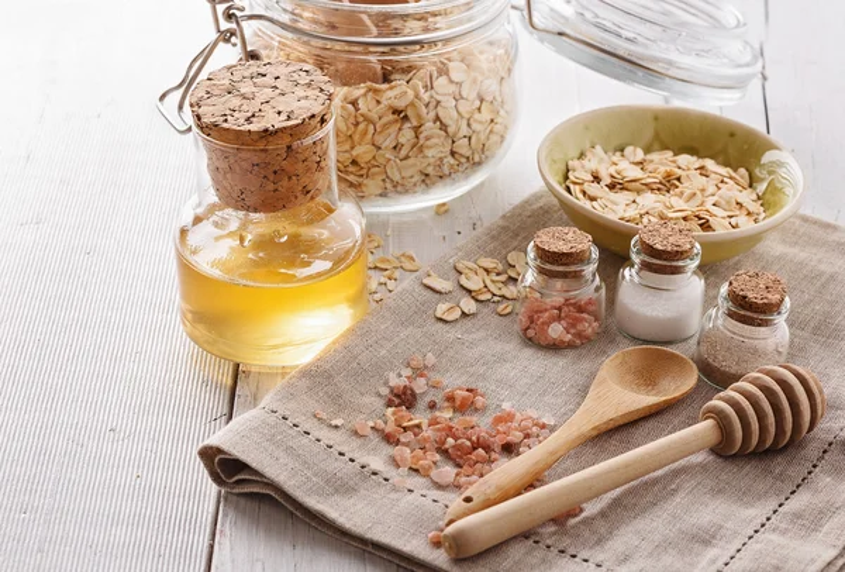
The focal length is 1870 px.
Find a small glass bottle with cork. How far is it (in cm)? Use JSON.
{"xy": [269, 219], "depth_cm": 74.2}
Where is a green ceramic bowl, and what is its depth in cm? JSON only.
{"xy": [679, 140], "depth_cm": 85.7}
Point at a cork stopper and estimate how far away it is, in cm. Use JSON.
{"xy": [265, 133], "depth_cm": 68.9}
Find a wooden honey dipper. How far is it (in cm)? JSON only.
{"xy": [718, 431], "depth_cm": 68.2}
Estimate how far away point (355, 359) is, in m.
0.733
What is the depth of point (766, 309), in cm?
71.1
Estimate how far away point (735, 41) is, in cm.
84.4
